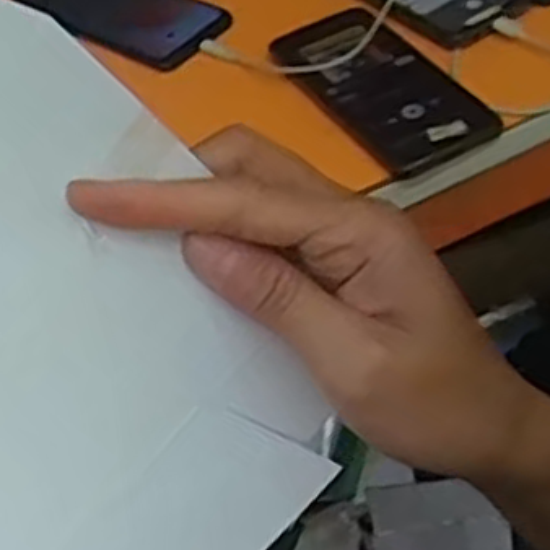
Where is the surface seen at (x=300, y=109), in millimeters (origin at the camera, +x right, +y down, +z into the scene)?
(16, -106, 668)

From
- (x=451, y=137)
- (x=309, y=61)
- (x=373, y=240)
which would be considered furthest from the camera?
(x=309, y=61)

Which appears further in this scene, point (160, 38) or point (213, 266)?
point (160, 38)

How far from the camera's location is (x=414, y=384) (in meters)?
0.28

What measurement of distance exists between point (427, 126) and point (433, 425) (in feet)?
1.20

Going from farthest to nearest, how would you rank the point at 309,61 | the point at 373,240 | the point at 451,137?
1. the point at 309,61
2. the point at 451,137
3. the point at 373,240

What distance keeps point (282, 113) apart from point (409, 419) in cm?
42.0

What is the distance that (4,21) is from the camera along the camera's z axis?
25.0cm

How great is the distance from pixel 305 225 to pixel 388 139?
358 mm

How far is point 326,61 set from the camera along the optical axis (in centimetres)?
68.6

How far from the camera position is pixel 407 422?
0.28m

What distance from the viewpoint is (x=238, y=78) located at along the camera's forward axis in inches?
27.00

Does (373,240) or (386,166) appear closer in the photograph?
(373,240)

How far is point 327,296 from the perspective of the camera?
278mm

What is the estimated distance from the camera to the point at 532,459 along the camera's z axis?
1.003 ft

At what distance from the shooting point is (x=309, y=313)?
276mm

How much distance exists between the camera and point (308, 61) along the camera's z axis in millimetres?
689

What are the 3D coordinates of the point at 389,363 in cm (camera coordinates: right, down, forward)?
(3.0, 2.3, 27.4)

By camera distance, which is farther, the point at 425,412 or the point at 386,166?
the point at 386,166

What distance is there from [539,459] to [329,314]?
84mm

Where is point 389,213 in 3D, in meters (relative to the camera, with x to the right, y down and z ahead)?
(0.031, -0.016, 0.277)

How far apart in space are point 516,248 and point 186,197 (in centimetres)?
95.0
